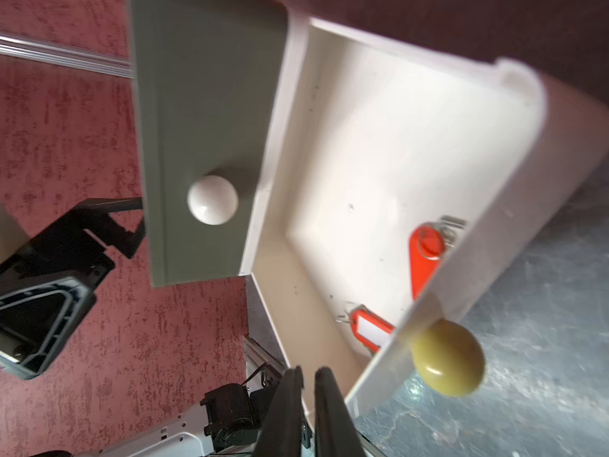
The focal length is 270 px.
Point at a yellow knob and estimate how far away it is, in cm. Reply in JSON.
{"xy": [447, 353], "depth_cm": 11.2}
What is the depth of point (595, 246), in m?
0.146
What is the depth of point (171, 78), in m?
0.130
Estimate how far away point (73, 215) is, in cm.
24.8
